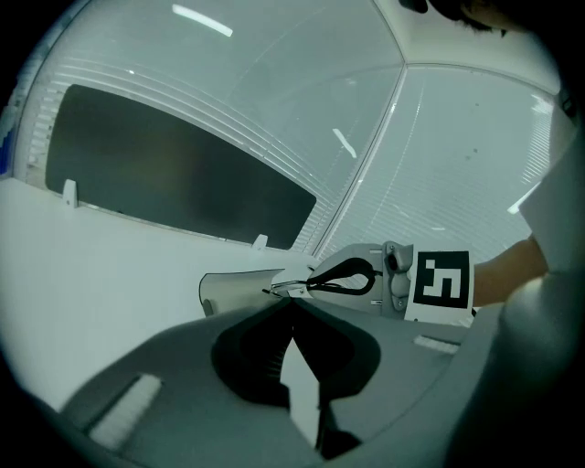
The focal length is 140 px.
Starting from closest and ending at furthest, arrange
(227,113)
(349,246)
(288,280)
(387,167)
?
(349,246)
(227,113)
(288,280)
(387,167)

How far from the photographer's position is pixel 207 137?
0.232m

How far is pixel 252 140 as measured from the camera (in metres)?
0.304

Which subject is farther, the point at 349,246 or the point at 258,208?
the point at 258,208

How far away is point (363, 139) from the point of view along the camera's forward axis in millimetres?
516

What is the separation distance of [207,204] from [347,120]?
570 millimetres

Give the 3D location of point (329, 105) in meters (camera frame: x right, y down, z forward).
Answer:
(0.123, -0.427, 0.362)

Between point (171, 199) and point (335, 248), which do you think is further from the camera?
point (335, 248)

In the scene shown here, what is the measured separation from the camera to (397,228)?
1.545 ft

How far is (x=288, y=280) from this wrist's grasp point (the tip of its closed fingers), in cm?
28.1

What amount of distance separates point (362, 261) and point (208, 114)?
0.412 meters

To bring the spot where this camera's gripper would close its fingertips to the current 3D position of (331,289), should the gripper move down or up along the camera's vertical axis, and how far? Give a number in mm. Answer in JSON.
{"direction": "down", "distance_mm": 24}

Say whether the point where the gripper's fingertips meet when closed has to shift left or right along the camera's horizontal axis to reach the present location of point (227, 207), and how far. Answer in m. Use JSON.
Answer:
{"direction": "left", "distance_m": 0.176}

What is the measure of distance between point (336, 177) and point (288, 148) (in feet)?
0.839

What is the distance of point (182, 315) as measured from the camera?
14.0cm

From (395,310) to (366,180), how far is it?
0.626m

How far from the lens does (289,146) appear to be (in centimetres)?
36.8

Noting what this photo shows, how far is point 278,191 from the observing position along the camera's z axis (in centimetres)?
39.0

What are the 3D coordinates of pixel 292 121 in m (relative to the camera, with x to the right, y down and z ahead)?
(-0.003, -0.317, 0.333)

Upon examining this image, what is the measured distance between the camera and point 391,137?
0.522 m

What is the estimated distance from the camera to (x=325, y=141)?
1.399ft

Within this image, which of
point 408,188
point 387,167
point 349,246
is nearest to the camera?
point 349,246

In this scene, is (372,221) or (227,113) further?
(372,221)

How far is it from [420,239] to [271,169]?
568 millimetres

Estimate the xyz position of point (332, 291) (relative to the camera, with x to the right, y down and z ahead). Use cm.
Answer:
(5.1, 7.8, 16.9)

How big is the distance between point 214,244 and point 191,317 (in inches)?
8.31

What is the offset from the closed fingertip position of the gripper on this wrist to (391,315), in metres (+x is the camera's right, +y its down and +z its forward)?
(0.100, 0.039, 0.009)
